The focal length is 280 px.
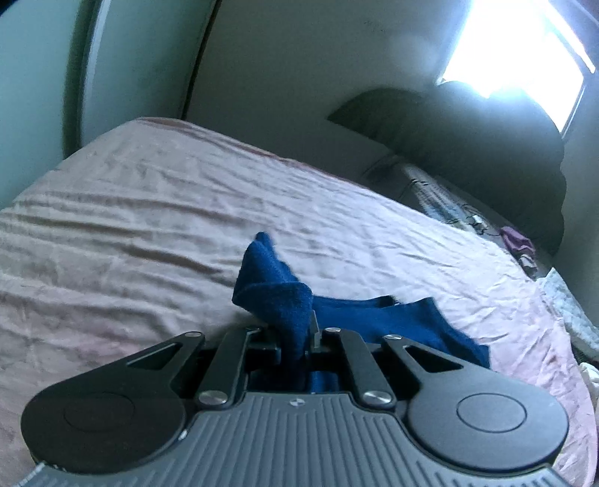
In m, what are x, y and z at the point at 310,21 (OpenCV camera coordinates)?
(0.073, -1.133, 1.017)

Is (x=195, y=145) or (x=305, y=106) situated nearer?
(x=195, y=145)

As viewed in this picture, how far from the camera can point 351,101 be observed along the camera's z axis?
1.26m

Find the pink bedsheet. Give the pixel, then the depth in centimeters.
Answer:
(149, 224), 31.0 centimeters

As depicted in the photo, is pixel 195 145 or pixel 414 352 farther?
pixel 195 145

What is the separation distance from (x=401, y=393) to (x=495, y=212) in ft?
6.45

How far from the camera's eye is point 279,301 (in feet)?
0.41

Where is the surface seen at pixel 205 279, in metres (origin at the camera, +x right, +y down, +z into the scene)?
(-0.096, 0.029, 0.287)

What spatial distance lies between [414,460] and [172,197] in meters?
0.40

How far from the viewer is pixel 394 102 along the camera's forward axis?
1.23 metres

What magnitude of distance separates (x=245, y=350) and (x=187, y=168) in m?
0.43

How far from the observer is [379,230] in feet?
1.75

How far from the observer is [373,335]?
30.5cm

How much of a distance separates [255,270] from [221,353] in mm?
69

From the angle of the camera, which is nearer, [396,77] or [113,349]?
[113,349]

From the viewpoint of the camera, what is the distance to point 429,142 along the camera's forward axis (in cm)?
131.9

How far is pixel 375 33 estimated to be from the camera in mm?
1029

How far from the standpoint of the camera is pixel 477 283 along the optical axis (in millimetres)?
538
